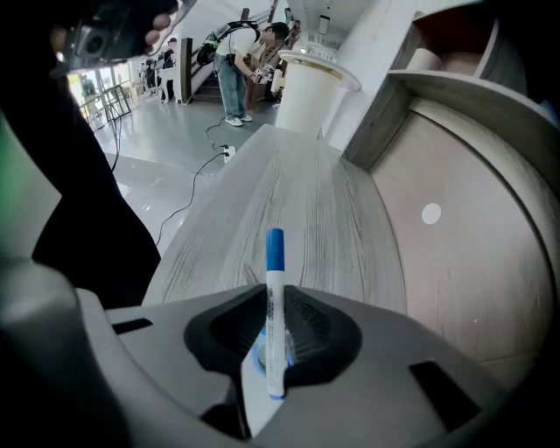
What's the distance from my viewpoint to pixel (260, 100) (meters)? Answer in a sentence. The camera is 2.251 m from pixel (260, 100).
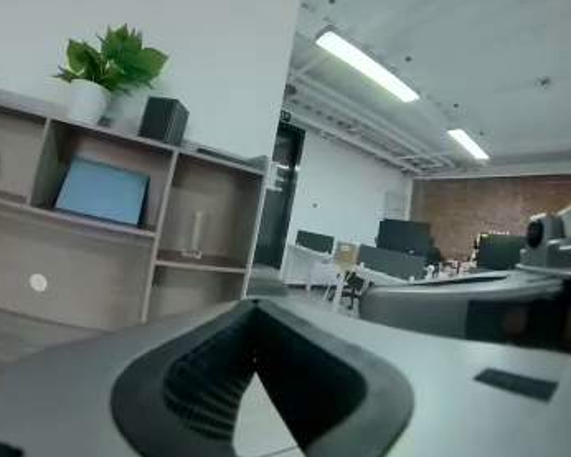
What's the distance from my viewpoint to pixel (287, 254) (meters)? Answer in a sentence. The camera is 4.039 m from pixel (287, 254).
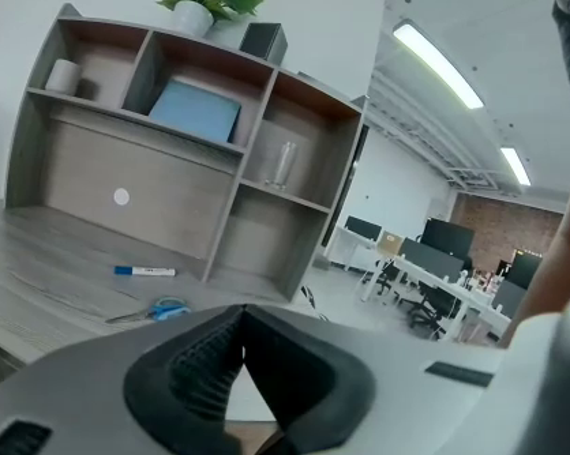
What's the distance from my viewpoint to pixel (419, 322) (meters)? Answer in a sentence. The camera is 2.614 m from pixel (419, 322).
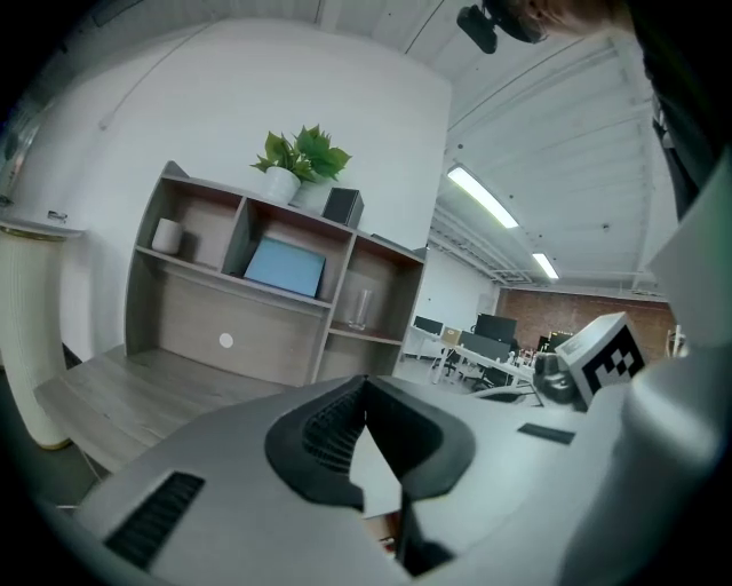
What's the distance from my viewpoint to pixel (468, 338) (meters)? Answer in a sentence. The camera is 2.360 m from pixel (468, 338).
